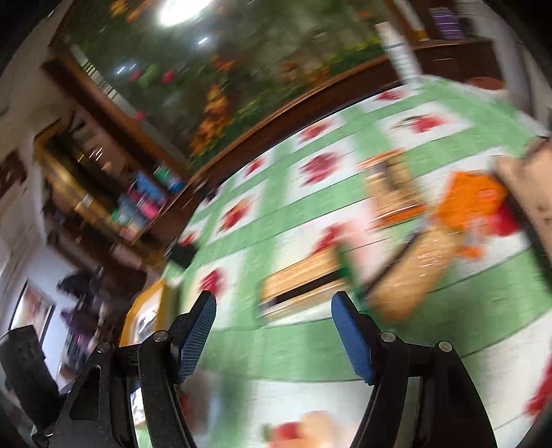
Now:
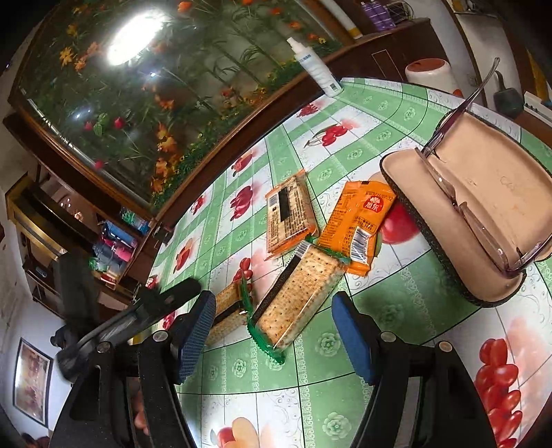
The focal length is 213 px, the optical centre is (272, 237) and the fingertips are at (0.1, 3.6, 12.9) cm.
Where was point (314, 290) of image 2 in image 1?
[441, 265]
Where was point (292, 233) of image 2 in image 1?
[408, 205]
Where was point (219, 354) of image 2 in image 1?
[291, 332]
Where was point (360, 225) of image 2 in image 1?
[474, 212]
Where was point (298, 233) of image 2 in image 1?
[415, 206]
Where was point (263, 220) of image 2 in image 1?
[352, 189]
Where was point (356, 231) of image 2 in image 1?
[472, 217]
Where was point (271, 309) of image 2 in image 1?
[394, 280]
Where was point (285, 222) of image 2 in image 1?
[395, 193]
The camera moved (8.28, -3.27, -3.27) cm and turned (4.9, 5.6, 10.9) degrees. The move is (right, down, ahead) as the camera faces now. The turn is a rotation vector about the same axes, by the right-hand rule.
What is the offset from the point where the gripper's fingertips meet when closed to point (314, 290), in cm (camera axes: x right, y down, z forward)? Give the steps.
Match in image 1: (441, 265)
Lens distortion: too large to triangulate
Depth by eye ≈ 16.2 cm
Right of the camera = (x − centre x) × depth / focal length = (314 − 272) × 16.2 / 213 = 3.2 cm
Down from the camera = (y − centre y) × depth / focal length = (290 − 237) × 16.2 / 213 = 4.0 cm
From the fingertips = (right, down, depth) − fingertips = (3.2, 4.0, 16.2) − (0.1, 3.6, 12.9) = (3.1, 0.4, 3.3) cm
Between the fingers? no
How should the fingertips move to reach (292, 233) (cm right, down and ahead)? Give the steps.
Match in image 1: (408, 205)
Lens distortion: too large to triangulate
Depth by eye ≈ 21.7 cm
Right of the camera = (x − centre x) × depth / focal length = (292 − 272) × 21.7 / 213 = 2.0 cm
Down from the camera = (y − centre y) × depth / focal length = (233 − 237) × 21.7 / 213 = -0.4 cm
From the fingertips = (right, down, depth) − fingertips = (2.0, -0.4, 21.7) − (0.1, 3.6, 12.9) = (1.9, -4.0, 8.8) cm
Between the fingers? no
